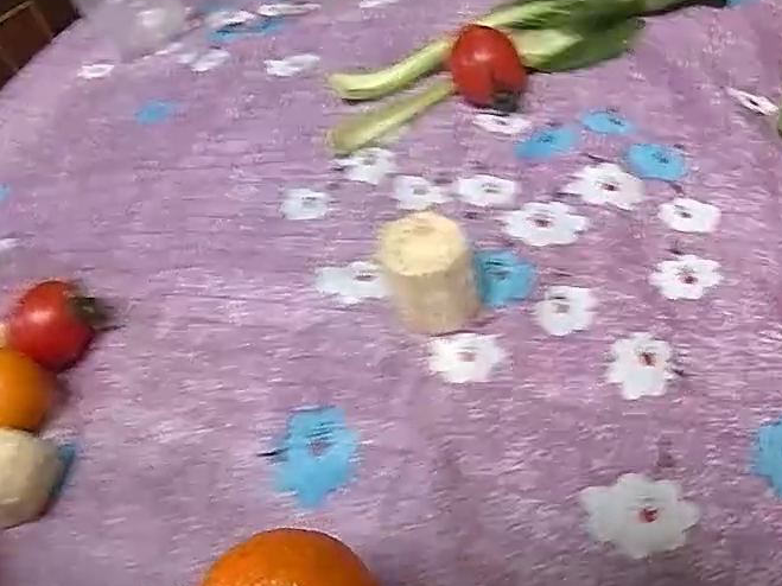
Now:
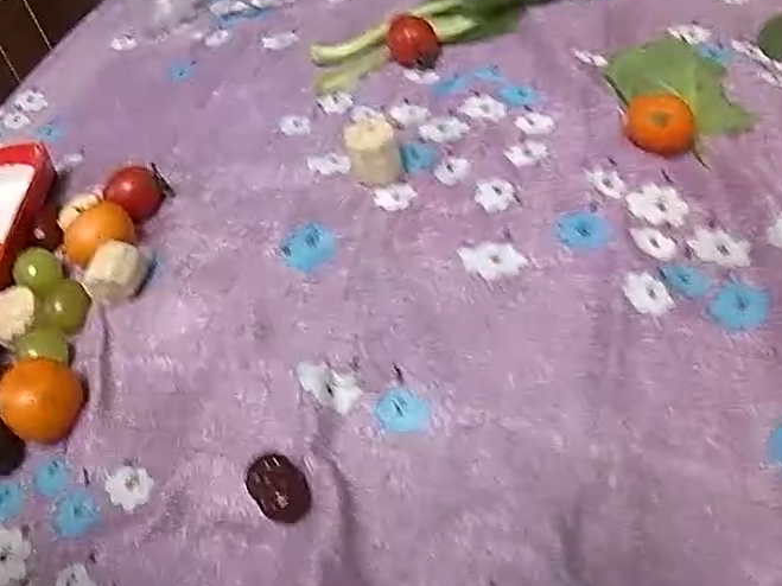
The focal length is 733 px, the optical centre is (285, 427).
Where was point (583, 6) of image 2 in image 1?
[719, 19]
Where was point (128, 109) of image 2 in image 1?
[82, 168]
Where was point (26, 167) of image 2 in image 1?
out of view
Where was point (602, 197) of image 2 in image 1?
out of view
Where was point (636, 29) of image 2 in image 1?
out of view
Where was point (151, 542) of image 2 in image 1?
out of view
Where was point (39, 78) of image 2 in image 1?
out of view
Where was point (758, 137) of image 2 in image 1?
out of view
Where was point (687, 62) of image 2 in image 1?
out of view
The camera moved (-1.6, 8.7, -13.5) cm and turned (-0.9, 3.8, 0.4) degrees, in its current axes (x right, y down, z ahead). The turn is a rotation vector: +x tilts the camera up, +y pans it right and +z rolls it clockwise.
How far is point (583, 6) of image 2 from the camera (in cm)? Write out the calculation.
Match in image 1: (719, 19)
Lens distortion: too large to triangulate
Depth ≈ 39.9 cm
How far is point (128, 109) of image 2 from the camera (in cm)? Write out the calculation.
Match in image 1: (82, 168)
Lens distortion: too large to triangulate
Depth ≈ 46.6 cm
